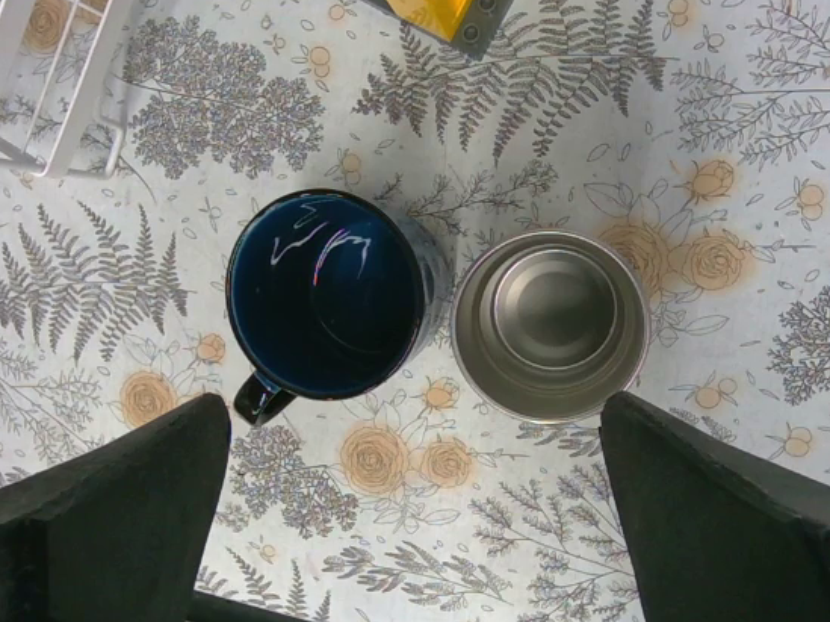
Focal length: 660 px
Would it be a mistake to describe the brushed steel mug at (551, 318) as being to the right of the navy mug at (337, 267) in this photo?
no
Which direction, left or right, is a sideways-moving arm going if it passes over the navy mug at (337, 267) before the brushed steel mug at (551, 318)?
right
